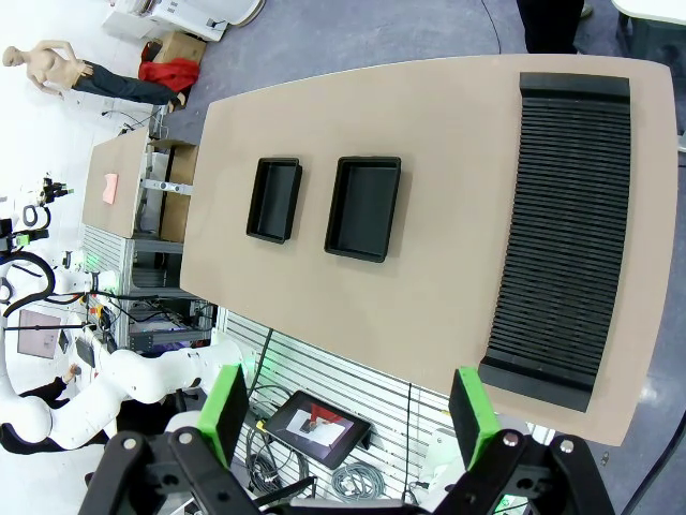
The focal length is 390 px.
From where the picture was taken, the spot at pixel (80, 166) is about 2.79 m away.
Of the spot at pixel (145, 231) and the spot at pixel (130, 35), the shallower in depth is the spot at pixel (145, 231).
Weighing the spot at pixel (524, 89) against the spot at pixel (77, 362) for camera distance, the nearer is the spot at pixel (524, 89).
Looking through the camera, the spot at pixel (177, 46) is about 2.61 m away.
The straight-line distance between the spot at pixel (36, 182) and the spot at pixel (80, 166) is 0.45 m.
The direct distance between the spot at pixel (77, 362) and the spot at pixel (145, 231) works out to 1.11 m.
